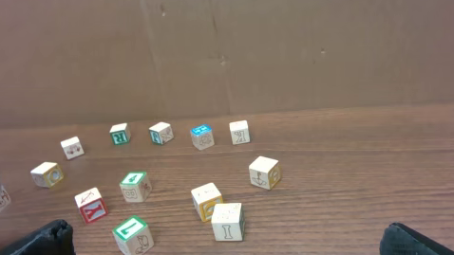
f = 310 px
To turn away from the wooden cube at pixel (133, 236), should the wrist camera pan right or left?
right
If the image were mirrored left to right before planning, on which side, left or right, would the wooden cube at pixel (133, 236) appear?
right
